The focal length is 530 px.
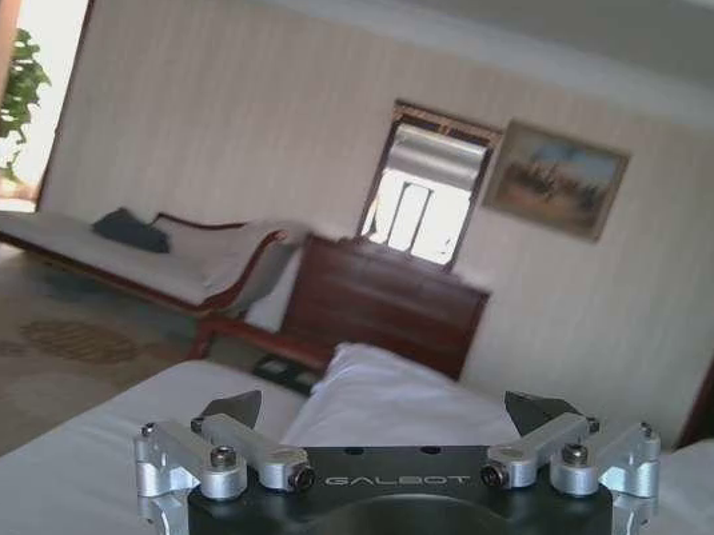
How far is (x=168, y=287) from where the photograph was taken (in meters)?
3.039

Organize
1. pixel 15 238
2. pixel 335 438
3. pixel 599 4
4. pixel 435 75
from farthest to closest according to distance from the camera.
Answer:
pixel 435 75
pixel 15 238
pixel 599 4
pixel 335 438

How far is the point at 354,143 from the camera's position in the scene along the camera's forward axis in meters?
3.609

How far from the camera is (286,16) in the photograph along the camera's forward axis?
11.881ft

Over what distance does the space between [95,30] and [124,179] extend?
3.541 ft

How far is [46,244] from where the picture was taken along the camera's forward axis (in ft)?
10.320

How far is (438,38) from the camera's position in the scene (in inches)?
138.20

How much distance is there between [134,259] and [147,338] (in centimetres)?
52.1

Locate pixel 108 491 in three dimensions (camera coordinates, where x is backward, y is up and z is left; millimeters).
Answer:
(-898, -390, 431)

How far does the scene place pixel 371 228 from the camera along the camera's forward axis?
359.0cm

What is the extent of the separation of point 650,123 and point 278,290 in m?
2.641

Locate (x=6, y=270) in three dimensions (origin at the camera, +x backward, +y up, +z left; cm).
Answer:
(-330.6, -1.7, 222.5)

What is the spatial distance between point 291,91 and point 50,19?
7.402 feet

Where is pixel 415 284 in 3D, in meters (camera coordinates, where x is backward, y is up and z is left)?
(-3.155, -0.105, -0.351)

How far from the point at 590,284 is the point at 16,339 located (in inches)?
129.43

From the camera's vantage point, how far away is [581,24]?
9.787 ft

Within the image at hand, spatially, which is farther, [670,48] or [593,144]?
[593,144]

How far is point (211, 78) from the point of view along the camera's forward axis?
369.9 centimetres

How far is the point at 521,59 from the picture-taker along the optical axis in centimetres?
345.6

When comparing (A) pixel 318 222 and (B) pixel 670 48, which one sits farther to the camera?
(A) pixel 318 222

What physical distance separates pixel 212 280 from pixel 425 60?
1.998m

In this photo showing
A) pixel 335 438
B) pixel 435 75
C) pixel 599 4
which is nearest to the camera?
pixel 335 438
